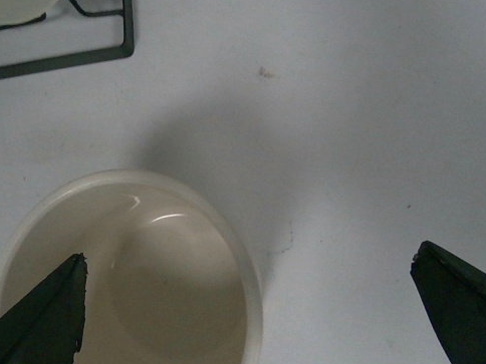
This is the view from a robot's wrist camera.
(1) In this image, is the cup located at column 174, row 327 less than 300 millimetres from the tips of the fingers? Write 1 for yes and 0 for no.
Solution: 1
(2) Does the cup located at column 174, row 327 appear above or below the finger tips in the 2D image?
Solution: below
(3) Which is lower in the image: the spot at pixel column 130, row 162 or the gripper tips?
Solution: the gripper tips
